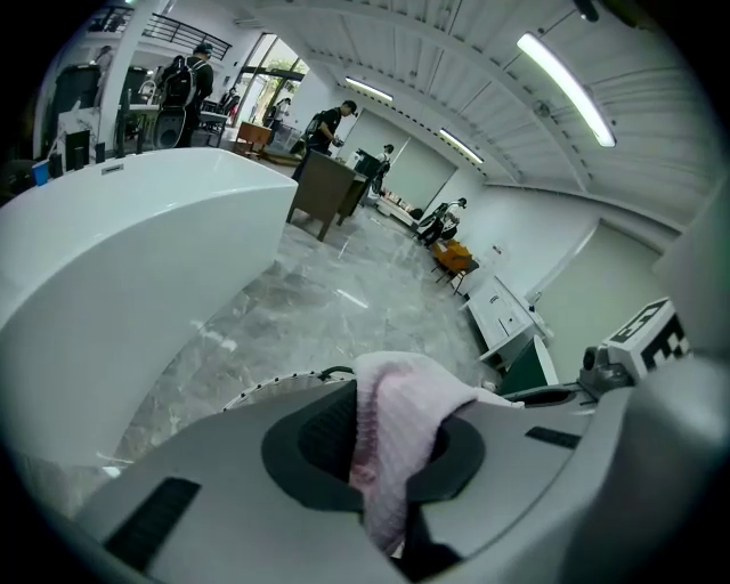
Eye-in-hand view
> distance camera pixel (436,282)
281 cm.
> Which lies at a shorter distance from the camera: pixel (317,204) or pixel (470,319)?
Pixel (317,204).
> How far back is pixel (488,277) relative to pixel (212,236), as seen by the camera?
248 cm.
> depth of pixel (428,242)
425 cm.
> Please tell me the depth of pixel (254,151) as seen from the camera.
279 cm.
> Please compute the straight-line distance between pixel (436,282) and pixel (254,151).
476 cm.
